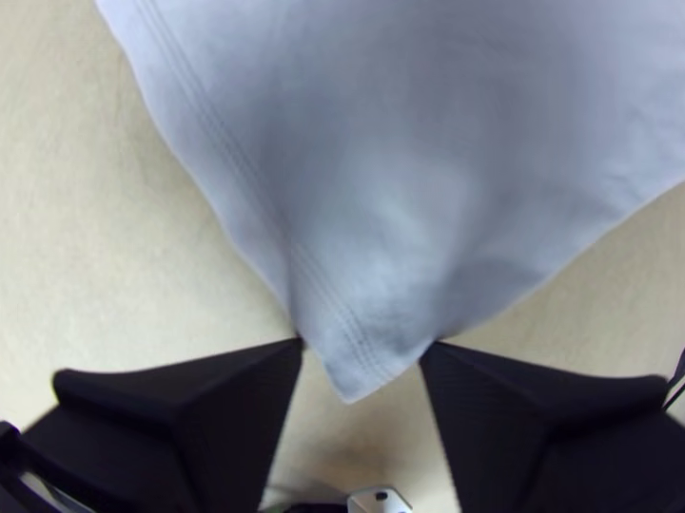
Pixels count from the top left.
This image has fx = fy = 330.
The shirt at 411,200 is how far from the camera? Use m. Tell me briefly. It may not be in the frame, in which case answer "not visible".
Maybe 0.099 metres.

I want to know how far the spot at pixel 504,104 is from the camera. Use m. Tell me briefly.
Somewhere near 0.093 metres.

